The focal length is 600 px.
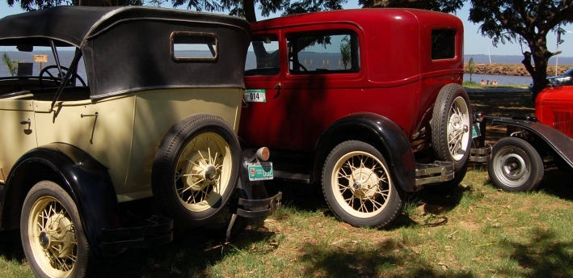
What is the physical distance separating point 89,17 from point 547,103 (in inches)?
212

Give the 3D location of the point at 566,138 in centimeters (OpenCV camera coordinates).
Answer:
(298, -1, 642)

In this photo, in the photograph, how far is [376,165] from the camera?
5.34 m

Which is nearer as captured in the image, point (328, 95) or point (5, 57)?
point (328, 95)

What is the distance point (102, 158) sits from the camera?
389 centimetres

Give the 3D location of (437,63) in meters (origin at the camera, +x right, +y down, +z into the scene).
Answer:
(1.46, -0.73, 5.77)

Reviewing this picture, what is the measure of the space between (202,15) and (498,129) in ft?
27.0

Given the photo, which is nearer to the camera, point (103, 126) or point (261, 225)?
point (103, 126)

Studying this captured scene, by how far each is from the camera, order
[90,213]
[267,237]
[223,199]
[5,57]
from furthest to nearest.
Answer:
[5,57] > [267,237] > [223,199] > [90,213]

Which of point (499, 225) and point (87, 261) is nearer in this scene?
point (87, 261)

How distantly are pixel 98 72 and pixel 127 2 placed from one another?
710cm

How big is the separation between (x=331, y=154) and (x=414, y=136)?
81 cm

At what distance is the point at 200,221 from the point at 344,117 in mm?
1897

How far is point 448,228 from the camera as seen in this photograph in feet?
18.0

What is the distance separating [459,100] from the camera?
5840 mm

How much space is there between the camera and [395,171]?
5.04 metres

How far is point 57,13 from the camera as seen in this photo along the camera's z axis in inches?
158

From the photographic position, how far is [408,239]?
5085 mm

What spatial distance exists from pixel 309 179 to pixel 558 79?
1864 cm

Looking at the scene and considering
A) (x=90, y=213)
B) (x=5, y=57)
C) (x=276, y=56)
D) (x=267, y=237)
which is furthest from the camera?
(x=5, y=57)

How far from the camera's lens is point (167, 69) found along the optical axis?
411cm

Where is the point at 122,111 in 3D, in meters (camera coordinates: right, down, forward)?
(-1.06, -0.18, 3.84)

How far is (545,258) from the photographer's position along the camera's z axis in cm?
471
